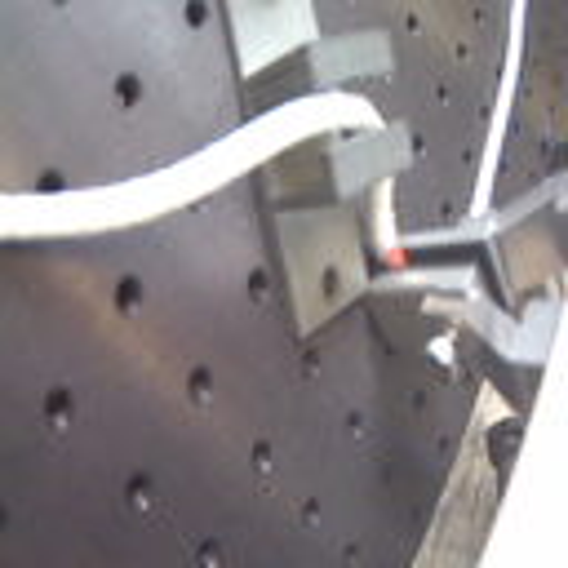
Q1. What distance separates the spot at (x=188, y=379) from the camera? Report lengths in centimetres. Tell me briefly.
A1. In this image, the depth of the spot at (x=188, y=379) is roughly 11.1 cm.

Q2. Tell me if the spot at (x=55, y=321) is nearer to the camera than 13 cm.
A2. Yes

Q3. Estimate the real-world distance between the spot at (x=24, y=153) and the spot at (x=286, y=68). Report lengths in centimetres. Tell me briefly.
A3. Between the spot at (x=24, y=153) and the spot at (x=286, y=68), the distance is 5.9 cm.

